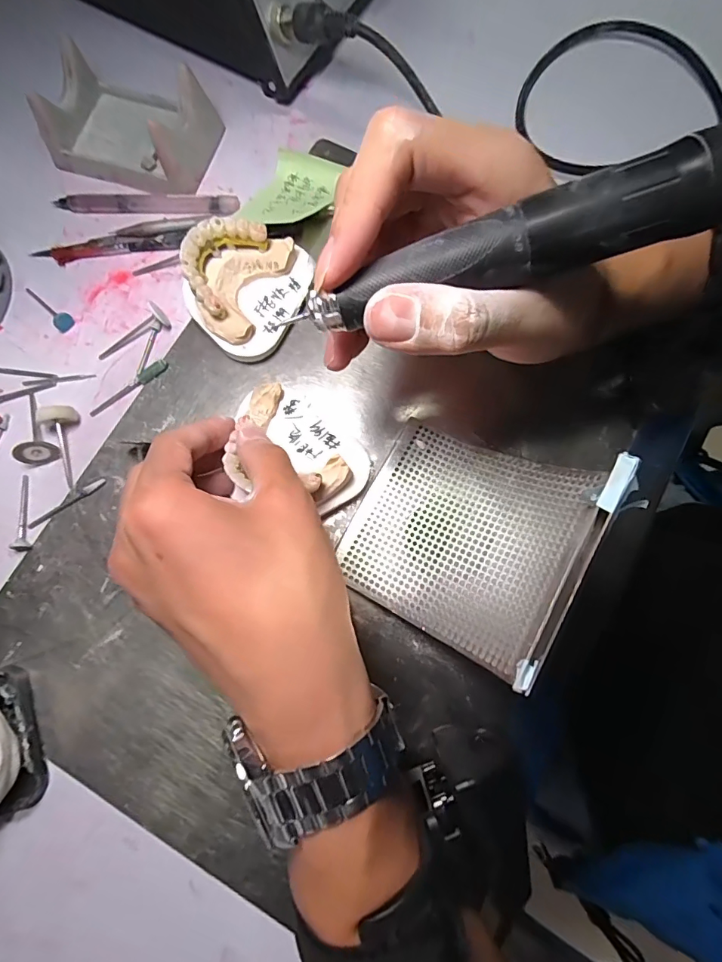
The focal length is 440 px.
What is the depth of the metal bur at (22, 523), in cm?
25.1
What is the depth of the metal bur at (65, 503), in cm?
25.2
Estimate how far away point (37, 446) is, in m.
0.25
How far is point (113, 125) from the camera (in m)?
0.27
